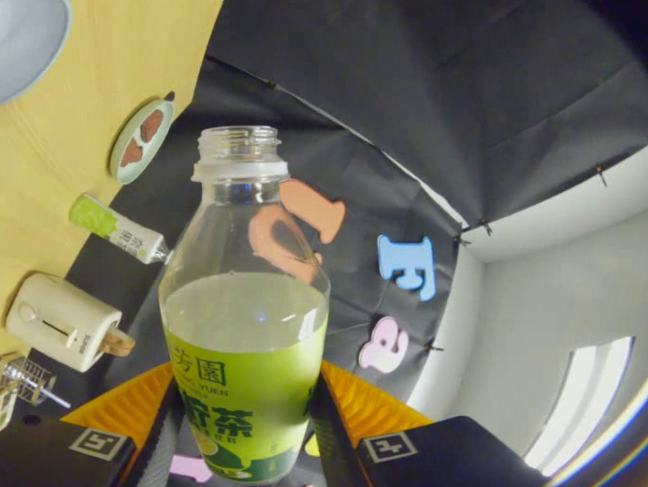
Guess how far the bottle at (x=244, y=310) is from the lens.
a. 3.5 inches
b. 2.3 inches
a. 3.5 inches

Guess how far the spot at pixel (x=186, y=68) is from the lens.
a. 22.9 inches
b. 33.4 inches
a. 22.9 inches

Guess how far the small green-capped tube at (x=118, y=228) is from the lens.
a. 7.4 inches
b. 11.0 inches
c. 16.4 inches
c. 16.4 inches

